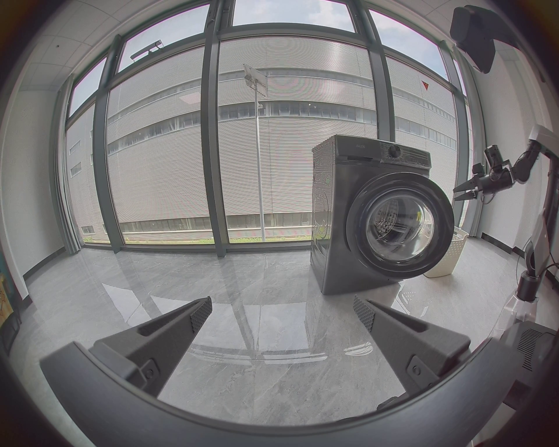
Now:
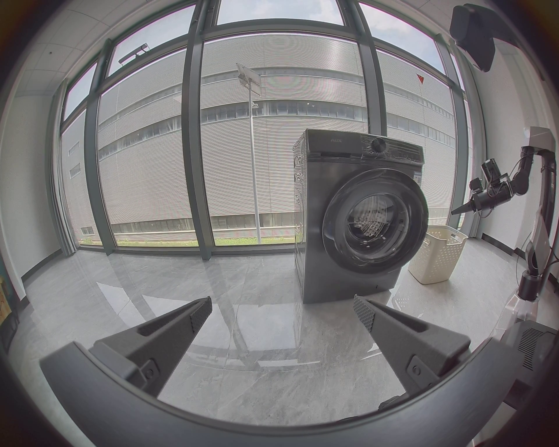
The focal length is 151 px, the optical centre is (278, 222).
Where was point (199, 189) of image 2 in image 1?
[217, 187]
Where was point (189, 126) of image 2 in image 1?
[208, 124]
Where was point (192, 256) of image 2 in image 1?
[207, 254]
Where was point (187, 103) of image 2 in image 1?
[207, 101]
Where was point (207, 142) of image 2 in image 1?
[225, 141]
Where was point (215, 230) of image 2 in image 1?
[230, 227]
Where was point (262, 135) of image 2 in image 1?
[279, 136]
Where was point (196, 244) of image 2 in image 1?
[211, 241]
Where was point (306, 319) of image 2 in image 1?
[327, 310]
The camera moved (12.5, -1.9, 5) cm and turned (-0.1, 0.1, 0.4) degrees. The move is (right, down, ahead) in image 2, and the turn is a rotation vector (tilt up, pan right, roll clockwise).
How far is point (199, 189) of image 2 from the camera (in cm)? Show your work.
Match in image 1: (217, 187)
Lens distortion: too large to triangulate
Estimated depth ~ 110.6 cm
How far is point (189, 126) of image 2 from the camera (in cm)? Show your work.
Match in image 1: (208, 124)
Lens distortion: too large to triangulate
Estimated depth ~ 87.9 cm
